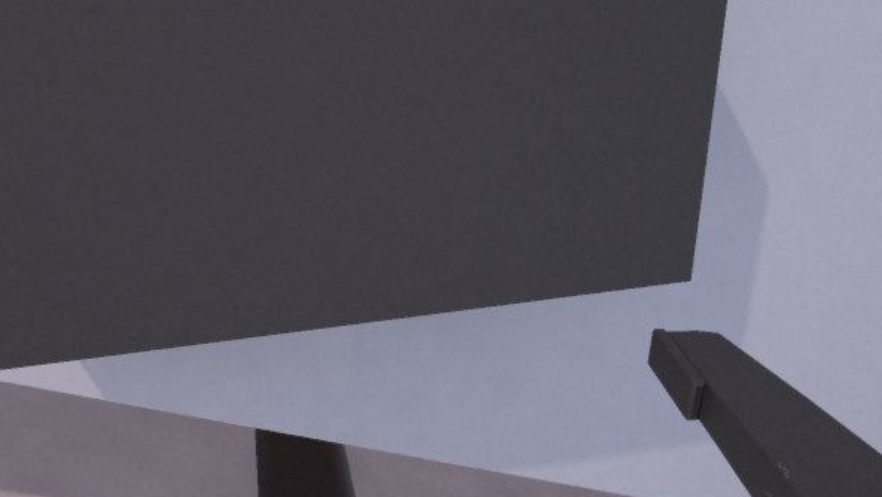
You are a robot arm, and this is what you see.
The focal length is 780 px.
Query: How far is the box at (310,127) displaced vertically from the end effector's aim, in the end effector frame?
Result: up: 0.002 metres
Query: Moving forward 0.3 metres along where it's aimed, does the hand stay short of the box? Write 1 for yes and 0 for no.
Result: 0
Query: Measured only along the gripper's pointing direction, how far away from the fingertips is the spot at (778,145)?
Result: 0.222 metres
